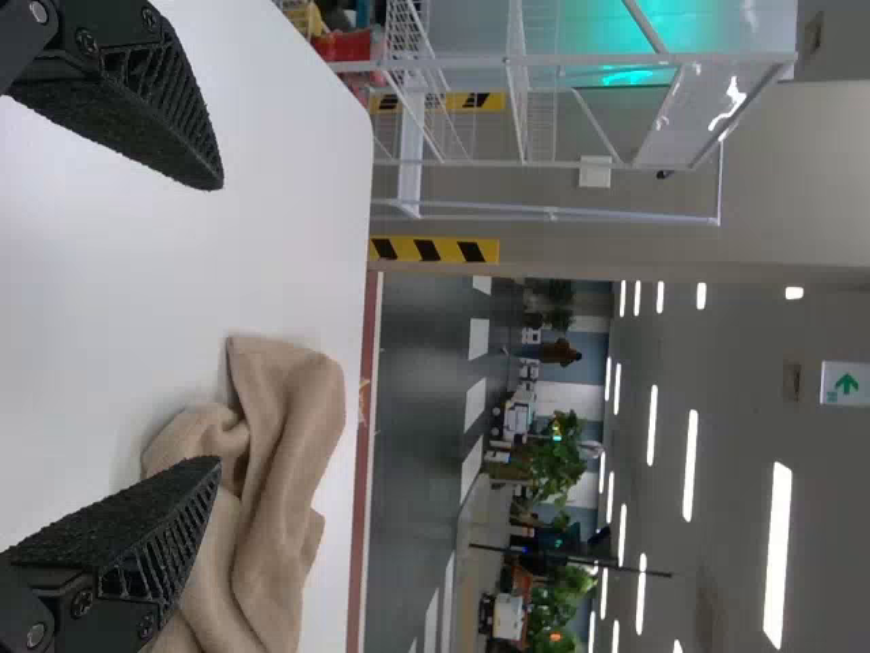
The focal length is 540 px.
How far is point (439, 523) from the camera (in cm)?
546.6
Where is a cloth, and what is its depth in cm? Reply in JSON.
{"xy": [239, 606], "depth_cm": 36.2}
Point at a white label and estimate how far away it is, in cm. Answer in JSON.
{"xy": [844, 380], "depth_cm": 271.5}
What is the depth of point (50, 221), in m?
0.252
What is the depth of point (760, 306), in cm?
435.6
